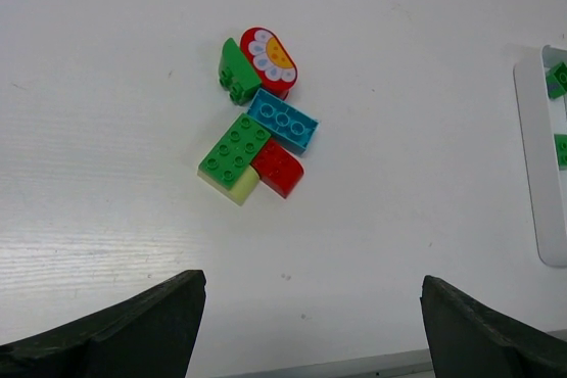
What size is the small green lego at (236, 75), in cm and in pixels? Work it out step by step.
True size ≈ 4.3 cm
Opposite edges: (222, 54), (251, 97)
Size in the image = sqrt((251 - 222)^2 + (97 - 54)^2) = 52 px
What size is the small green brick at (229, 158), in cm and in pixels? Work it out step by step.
True size ≈ 6.4 cm
Opposite edges: (212, 179), (258, 124)
Size in the image = sqrt((258 - 212)^2 + (179 - 124)^2) = 72 px
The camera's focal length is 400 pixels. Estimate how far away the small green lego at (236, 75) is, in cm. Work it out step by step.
Distance = focal length * true size / size in the image = 400 * 4.3 / 52 = 33.1 cm
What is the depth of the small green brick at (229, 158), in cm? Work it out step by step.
Distance = focal length * true size / size in the image = 400 * 6.4 / 72 = 35.6 cm
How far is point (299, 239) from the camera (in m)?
0.383
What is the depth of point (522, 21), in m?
0.531
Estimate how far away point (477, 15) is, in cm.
50.3
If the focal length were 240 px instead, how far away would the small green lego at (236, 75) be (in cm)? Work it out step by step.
Distance = focal length * true size / size in the image = 240 * 4.3 / 52 = 19.8 cm
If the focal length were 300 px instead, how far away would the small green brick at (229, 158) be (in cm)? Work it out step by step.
Distance = focal length * true size / size in the image = 300 * 6.4 / 72 = 26.7 cm
